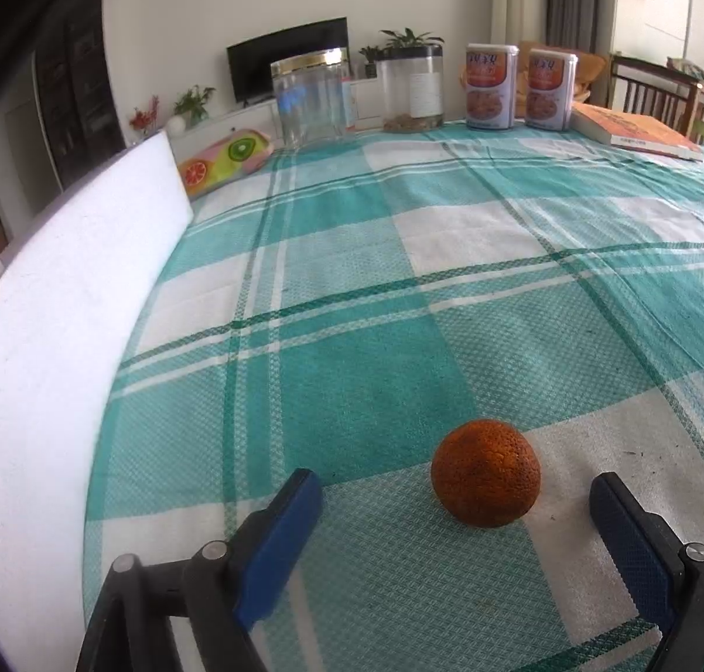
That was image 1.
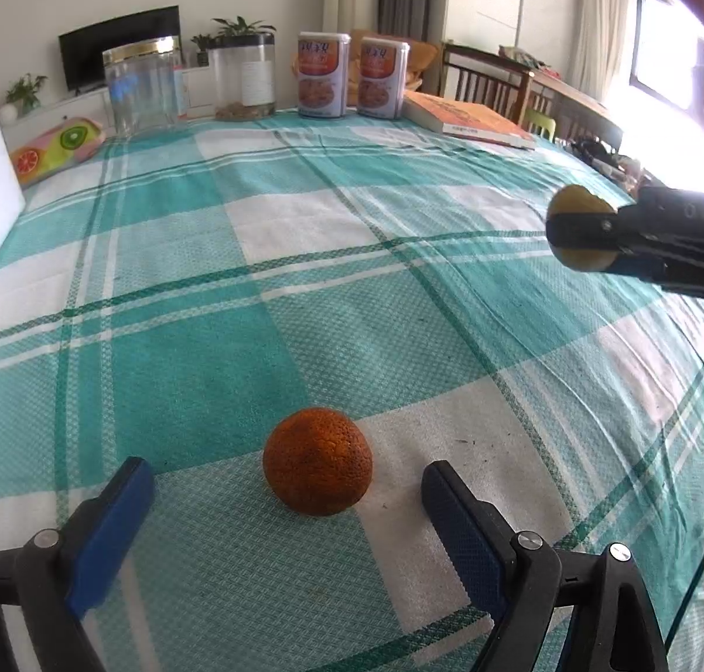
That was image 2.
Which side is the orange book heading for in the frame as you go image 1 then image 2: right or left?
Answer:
left
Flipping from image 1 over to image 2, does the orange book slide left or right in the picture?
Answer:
left
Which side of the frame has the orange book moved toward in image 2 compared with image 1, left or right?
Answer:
left
